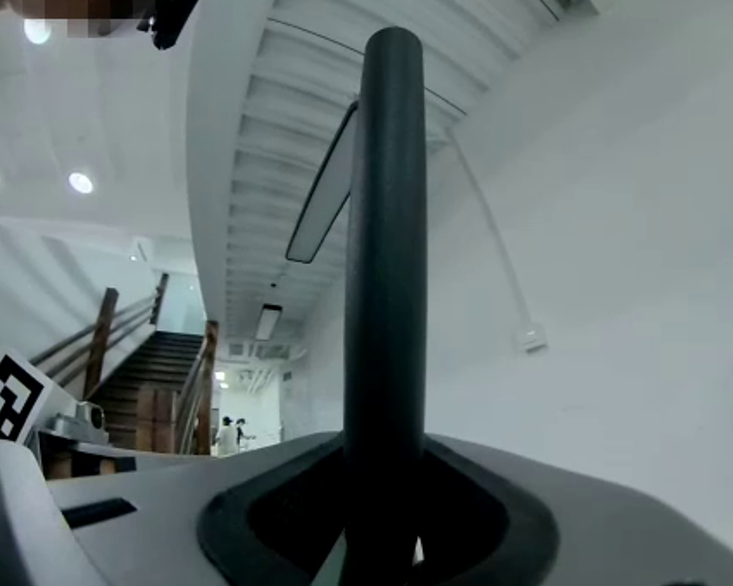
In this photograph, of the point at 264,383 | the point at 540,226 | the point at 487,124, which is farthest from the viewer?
the point at 264,383

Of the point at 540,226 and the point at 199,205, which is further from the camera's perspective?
the point at 199,205

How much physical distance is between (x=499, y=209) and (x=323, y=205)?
935 mm

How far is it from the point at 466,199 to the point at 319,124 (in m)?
0.945

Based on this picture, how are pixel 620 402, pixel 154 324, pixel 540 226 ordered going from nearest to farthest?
pixel 620 402 < pixel 540 226 < pixel 154 324

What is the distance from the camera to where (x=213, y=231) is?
1.871 m

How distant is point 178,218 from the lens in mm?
3059

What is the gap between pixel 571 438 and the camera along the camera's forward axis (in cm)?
62.6

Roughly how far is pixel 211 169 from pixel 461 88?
152.4cm

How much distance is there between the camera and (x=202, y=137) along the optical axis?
3.740ft

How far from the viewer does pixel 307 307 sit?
3625 millimetres

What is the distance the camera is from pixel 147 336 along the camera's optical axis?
393.7 centimetres

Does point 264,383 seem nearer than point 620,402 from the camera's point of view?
No

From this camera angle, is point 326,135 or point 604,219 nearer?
point 604,219

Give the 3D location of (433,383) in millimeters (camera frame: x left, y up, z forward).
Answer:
(-344, -470, 1277)

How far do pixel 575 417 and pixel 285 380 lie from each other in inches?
150.95

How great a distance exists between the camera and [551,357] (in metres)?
0.758

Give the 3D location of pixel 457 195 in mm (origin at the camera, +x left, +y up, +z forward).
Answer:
(-491, 533, 1318)

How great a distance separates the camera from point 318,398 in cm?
296.3

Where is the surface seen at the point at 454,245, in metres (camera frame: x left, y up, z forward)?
(-0.454, 0.248, 1.293)

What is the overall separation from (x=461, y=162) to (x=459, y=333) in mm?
941

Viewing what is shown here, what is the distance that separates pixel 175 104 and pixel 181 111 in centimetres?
9.0

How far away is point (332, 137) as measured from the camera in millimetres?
1450
